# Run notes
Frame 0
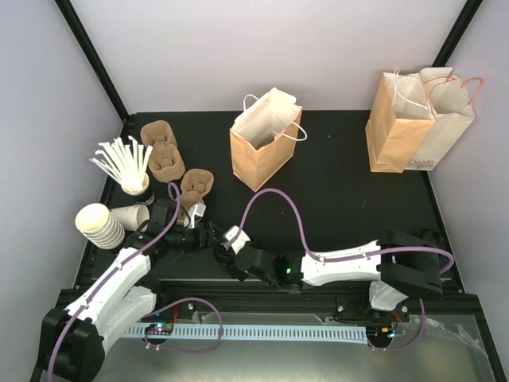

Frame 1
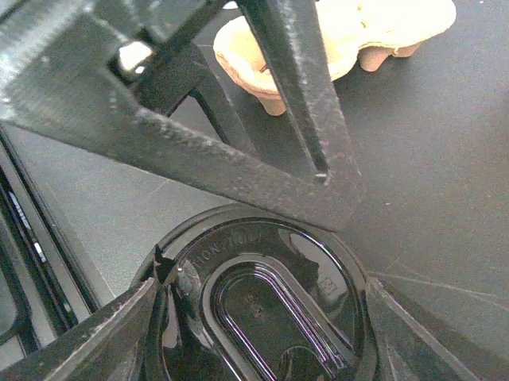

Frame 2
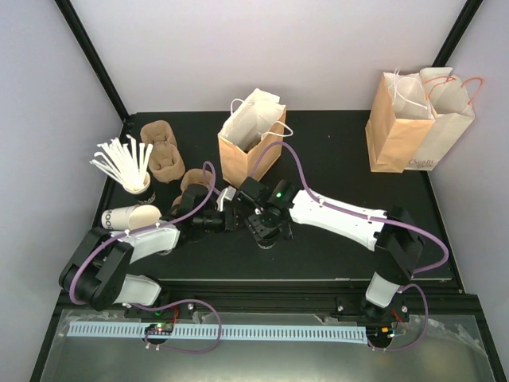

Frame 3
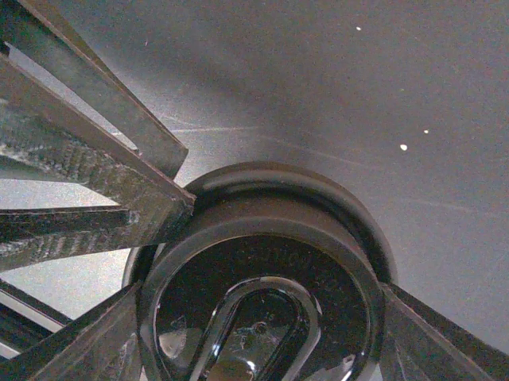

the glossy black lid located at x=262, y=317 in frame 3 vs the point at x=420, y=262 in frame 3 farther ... the point at x=420, y=262 in frame 3
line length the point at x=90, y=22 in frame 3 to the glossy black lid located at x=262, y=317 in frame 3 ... 198mm
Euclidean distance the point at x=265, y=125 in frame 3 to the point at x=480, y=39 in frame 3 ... 146mm
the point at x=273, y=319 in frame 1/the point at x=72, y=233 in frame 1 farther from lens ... the point at x=72, y=233 in frame 1
